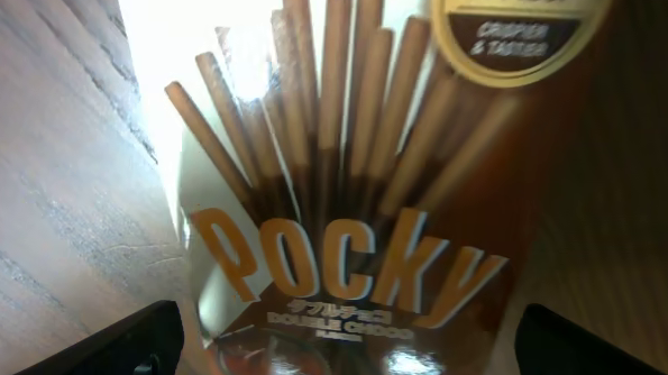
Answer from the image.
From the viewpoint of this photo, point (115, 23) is 83 millimetres away.
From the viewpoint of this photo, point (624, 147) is 85 millimetres away.
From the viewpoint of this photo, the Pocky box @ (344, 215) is 71 millimetres away.
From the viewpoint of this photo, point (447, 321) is 82 millimetres away.
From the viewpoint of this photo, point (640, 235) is 96 millimetres away.
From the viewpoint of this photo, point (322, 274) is 79 millimetres away.
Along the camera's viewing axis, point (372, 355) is 91 millimetres out.
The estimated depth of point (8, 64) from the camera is 90 millimetres.
